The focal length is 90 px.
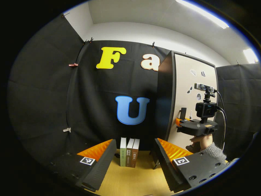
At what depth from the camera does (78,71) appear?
704mm

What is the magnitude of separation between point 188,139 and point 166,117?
0.758ft

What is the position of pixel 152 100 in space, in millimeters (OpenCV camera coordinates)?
(212, 35, 844)

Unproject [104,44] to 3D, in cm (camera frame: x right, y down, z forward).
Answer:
(-29.8, -67.1, 77.7)

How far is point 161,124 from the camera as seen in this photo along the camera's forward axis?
0.507 meters

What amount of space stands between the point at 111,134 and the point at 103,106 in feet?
1.090

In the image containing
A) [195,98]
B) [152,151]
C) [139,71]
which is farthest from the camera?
[139,71]

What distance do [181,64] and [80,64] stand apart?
86.3 centimetres

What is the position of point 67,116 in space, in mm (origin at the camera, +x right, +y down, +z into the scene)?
(-596, 192, 649)

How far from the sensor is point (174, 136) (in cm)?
40.0

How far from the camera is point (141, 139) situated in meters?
0.834

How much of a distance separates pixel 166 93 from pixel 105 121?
0.615m

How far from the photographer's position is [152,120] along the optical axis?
2.767ft

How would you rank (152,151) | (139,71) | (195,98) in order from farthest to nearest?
(139,71), (152,151), (195,98)

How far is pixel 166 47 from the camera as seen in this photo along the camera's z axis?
2.981 feet

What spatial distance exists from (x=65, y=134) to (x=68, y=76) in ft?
2.047

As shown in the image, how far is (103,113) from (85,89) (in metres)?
0.304

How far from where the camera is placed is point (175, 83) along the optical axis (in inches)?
16.05

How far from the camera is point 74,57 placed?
0.658 metres

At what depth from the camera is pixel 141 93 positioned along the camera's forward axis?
0.837 meters

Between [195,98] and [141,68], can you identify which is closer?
[195,98]

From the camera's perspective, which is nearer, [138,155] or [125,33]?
[138,155]

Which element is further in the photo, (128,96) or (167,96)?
(128,96)
